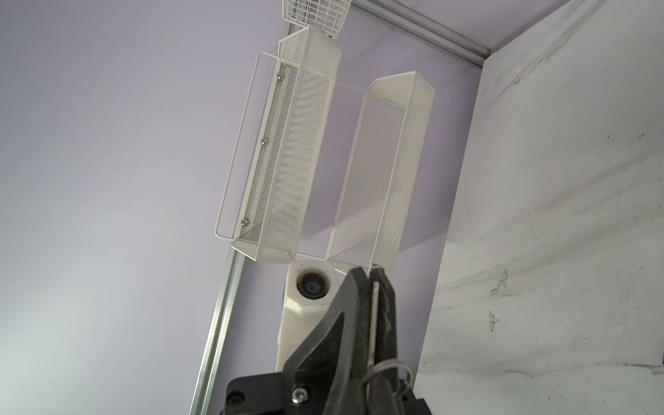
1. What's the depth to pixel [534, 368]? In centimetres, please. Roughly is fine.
Around 35 cm.
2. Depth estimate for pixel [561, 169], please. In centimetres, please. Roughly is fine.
38 cm.
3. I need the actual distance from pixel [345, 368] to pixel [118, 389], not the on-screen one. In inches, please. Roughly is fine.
Roughly 25 in.
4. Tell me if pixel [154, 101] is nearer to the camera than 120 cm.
yep
